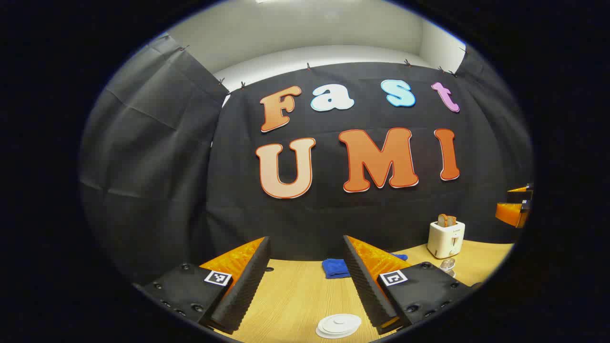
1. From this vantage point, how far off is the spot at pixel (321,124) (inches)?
29.3
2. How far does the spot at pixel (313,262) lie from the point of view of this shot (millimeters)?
688
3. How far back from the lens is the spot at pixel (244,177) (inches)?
30.9
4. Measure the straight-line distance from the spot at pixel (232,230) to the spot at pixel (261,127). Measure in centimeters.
70.0
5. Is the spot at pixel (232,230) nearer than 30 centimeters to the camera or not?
no
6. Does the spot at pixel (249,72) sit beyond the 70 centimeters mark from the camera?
yes
